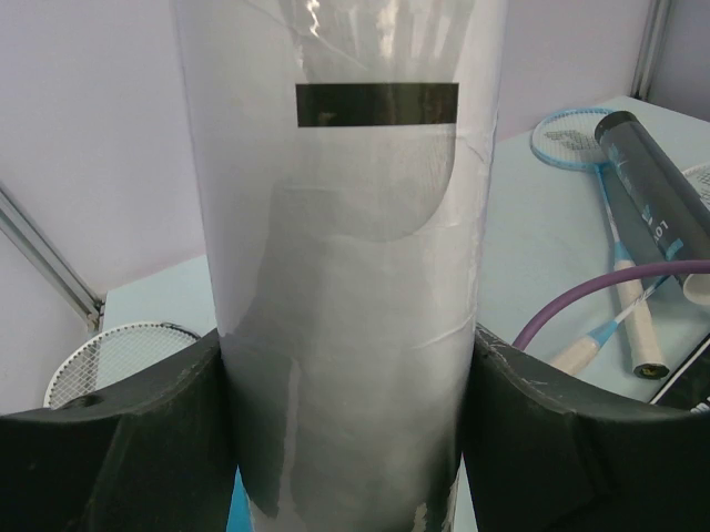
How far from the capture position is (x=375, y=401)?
85 mm

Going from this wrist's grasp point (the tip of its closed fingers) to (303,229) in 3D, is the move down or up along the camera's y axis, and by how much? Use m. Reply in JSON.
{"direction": "up", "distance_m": 0.024}

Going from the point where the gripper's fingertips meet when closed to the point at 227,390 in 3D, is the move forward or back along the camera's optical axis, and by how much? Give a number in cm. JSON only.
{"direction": "back", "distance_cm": 4.3}

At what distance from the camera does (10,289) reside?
58.5 cm

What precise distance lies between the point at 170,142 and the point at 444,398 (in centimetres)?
68.1

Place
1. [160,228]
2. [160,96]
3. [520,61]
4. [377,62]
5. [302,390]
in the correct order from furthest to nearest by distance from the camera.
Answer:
[520,61], [160,228], [160,96], [302,390], [377,62]

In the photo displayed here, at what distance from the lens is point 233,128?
0.229 ft

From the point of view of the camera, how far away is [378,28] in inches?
2.46

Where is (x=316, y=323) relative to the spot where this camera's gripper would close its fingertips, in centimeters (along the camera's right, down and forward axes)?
(-0.6, -0.8, -7.1)

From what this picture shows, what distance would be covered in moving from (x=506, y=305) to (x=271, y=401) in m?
0.51

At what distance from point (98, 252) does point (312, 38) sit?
2.551 ft

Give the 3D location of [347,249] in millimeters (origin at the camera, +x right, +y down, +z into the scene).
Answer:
(-2, -3, 73)

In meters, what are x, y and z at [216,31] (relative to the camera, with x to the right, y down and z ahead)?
(-0.022, -0.036, 0.066)

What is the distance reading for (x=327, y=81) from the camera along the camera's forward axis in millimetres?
64

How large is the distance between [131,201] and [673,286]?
771mm

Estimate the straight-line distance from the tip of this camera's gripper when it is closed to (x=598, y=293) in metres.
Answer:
0.49

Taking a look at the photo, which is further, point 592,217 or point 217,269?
point 592,217

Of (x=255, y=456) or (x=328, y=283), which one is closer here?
(x=328, y=283)

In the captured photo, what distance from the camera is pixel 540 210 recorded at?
2.246ft

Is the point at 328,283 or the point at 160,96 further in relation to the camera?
the point at 160,96

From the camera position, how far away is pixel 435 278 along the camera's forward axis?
0.08 metres

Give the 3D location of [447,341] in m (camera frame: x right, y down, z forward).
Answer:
(0.018, 0.015, 0.089)

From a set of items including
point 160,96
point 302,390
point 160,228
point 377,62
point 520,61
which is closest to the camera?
point 377,62

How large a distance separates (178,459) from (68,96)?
675 mm

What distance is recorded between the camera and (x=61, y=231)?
0.67 meters

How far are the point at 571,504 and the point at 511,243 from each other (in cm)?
61.0

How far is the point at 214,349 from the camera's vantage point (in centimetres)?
10.6
